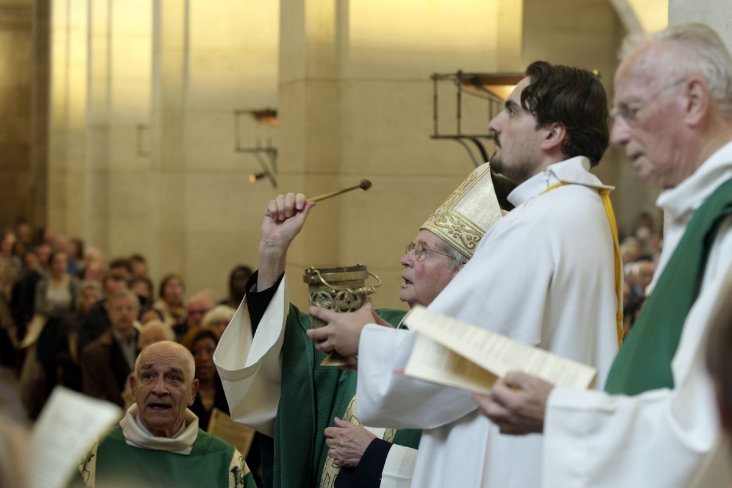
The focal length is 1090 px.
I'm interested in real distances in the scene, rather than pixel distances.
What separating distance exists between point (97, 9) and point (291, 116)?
11.3 meters

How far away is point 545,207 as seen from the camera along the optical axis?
8.29 feet

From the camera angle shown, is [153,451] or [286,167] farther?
[286,167]

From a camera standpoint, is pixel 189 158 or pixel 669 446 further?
pixel 189 158

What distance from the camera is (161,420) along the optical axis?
4.03 metres

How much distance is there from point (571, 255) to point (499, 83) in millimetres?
3329

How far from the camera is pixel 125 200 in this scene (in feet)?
57.3

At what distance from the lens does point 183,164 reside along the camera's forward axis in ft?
36.8

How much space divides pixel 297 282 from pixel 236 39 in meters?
4.61

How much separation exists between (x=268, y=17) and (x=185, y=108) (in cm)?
127

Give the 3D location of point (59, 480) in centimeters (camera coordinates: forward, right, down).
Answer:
(148, -41, 32)

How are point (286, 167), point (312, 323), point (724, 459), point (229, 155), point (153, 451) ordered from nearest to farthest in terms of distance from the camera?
1. point (724, 459)
2. point (312, 323)
3. point (153, 451)
4. point (286, 167)
5. point (229, 155)

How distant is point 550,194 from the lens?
102 inches

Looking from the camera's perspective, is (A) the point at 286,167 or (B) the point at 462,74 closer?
(B) the point at 462,74

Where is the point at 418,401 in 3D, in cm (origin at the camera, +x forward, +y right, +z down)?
(252, 12, 36)

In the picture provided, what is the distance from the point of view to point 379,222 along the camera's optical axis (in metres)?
6.88

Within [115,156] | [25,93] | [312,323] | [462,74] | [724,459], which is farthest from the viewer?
[25,93]

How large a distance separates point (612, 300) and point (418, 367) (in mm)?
778

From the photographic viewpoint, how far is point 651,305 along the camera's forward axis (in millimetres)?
2004

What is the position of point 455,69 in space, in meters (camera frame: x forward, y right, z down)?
(6.91, 0.56, -1.10)

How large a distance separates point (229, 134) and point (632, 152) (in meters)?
9.16

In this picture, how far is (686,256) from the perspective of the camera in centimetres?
196

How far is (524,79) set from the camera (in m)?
2.79
